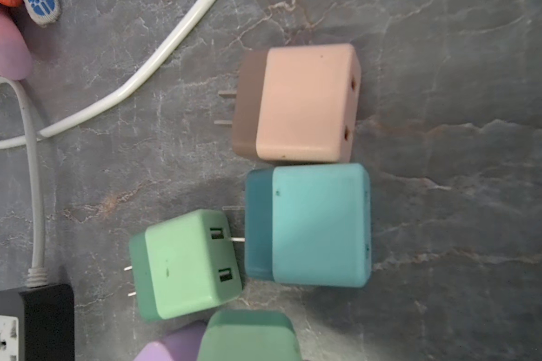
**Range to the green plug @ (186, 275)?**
13.7 cm

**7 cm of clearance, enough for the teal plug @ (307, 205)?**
yes

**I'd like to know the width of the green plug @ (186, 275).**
5.0 cm

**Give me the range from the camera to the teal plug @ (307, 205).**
11.3 cm

